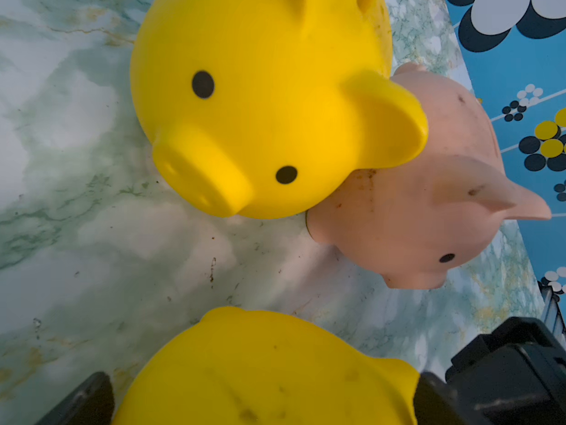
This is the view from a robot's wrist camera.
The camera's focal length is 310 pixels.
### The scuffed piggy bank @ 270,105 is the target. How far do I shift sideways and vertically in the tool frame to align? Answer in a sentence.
The sideways and vertical offset from the gripper's axis to the scuffed piggy bank @ 270,105 is 0.4 cm right and 7.3 cm up.

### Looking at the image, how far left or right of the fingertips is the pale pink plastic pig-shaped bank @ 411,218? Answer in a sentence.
To be in line with the pale pink plastic pig-shaped bank @ 411,218, the fingertips should slide 7.6 cm right.

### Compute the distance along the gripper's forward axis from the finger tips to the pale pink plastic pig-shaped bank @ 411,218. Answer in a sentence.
The forward offset of the pale pink plastic pig-shaped bank @ 411,218 from the gripper's fingertips along the tool axis is 7.1 cm.

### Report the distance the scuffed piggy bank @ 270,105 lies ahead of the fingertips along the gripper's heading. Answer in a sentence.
In the pointing direction, the distance still to close between the jaws and the scuffed piggy bank @ 270,105 is 3.7 cm.

